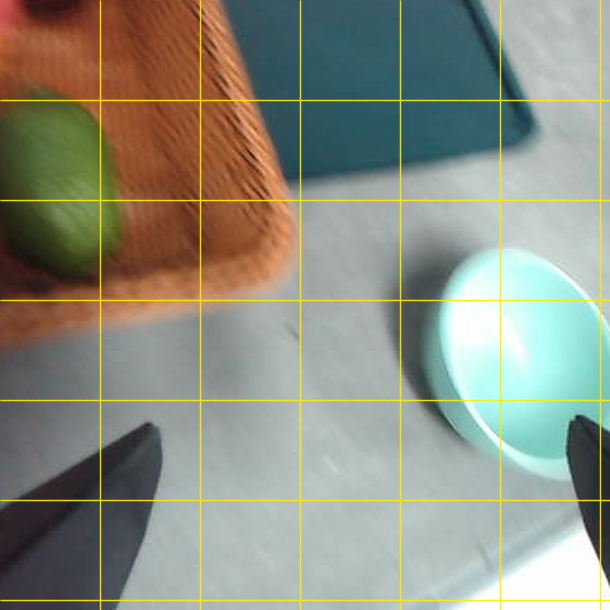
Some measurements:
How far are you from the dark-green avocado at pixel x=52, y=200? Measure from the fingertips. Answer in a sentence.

The Euclidean distance from the gripper fingertips to the dark-green avocado at pixel x=52, y=200 is 194 millimetres.

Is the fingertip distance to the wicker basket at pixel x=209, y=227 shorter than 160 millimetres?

Nope

